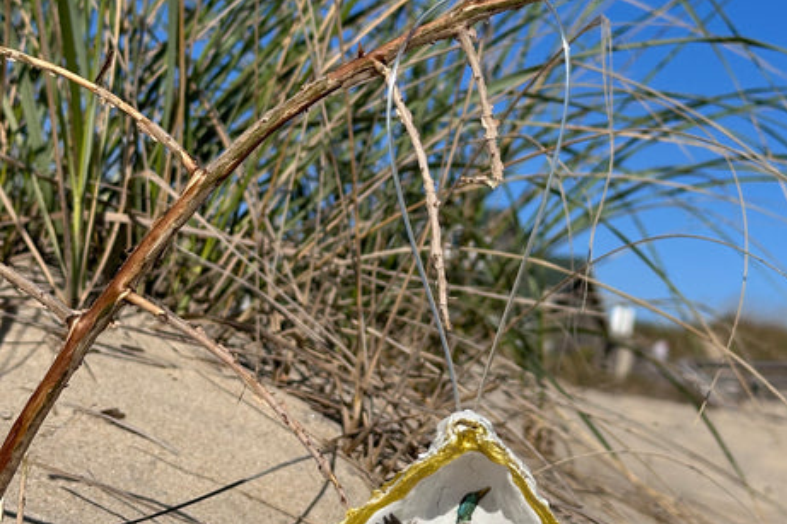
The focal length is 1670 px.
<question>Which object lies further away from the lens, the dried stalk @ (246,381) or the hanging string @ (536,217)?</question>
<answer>The dried stalk</answer>
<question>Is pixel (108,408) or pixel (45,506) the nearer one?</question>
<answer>Pixel (45,506)</answer>
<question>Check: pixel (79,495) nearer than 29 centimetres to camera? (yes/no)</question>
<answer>No</answer>
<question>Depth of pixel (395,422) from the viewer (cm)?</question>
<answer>71.1 centimetres</answer>
